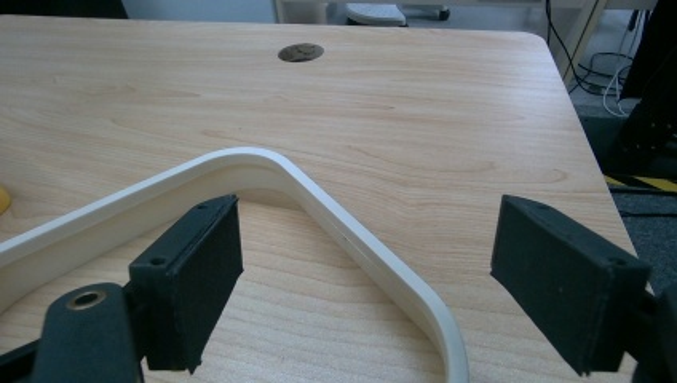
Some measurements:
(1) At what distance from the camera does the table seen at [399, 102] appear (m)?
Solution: Approximately 0.29 metres.
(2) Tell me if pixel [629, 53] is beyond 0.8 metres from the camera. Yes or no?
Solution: Yes
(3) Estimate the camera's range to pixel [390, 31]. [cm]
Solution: 40 centimetres, roughly.
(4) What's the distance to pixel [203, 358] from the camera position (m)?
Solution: Looks like 0.15 metres.
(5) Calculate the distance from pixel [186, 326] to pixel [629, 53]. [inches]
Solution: Approximately 85 inches.
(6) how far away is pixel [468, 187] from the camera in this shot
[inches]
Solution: It's roughly 8 inches from the lens.
